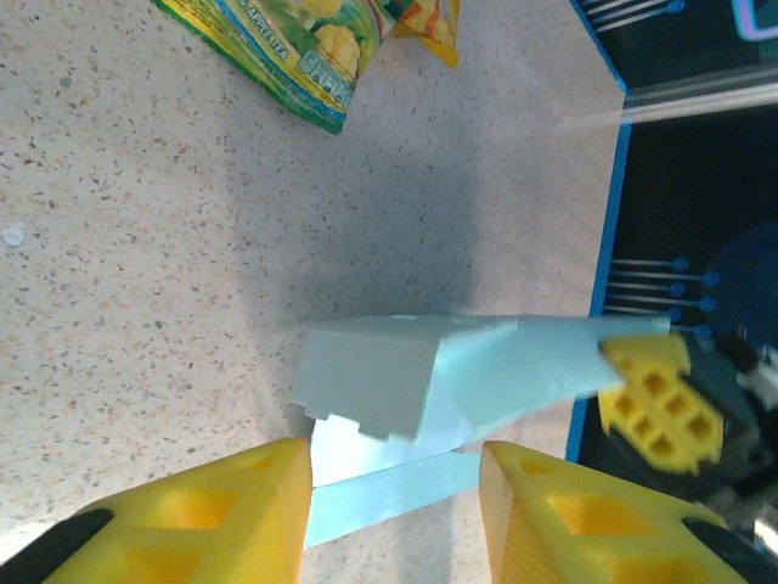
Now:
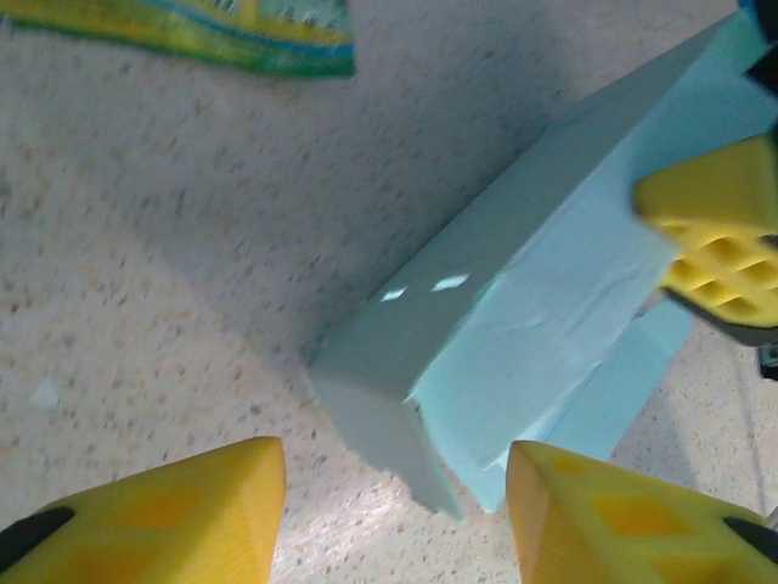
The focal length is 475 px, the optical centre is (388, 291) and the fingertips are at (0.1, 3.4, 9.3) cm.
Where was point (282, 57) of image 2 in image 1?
[298, 98]
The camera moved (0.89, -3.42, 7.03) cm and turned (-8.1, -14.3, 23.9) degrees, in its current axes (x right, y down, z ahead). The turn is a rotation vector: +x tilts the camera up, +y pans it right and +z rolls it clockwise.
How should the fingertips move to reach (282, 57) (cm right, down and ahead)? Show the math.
Same point in image 1: (298, 98)
Lens distortion: small
Corrected for the turn = (298, 98) rotated by (8.1, 14.3, -23.9) degrees = (326, 57)
Shift in x = 326 - 282 = 44 px
Pixels from centre = 326 - 388 = -62 px
Depth = (focal length · move right - pixels from centre · move ahead) / shift = (475 · 0.89 - (-62) · 7.03) / 44 = (422.75 - (-435.86)) / 44 = 858.61 / 44 = 19.5 cm
Right of the camera = (x - centre x) · depth / focal length = (282 - 388) · 19.5 / 475 = -4.4 cm
Down from the camera = (y - centre y) · depth / focal length = (57 - 291) · 19.5 / 475 = -9.6 cm
Offset = (right, down, depth) - fingertips = (-4.4, -9.6, 19.5) - (0.1, 3.4, 9.3) = (-4.5, -13.0, 10.2) cm
Between the fingers? no
